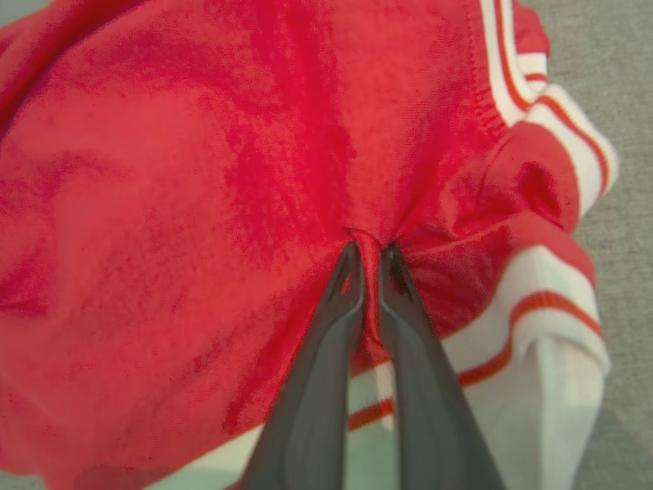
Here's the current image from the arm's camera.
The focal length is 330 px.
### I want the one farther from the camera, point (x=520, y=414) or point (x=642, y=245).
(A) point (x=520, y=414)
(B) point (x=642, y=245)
(B) point (x=642, y=245)

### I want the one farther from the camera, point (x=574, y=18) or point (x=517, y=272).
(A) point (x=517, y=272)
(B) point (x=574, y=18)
(B) point (x=574, y=18)

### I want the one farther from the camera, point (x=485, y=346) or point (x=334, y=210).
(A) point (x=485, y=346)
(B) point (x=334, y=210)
(B) point (x=334, y=210)

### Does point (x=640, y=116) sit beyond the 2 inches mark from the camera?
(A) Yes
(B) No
(A) Yes

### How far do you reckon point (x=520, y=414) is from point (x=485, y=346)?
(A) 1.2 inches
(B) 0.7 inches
(B) 0.7 inches

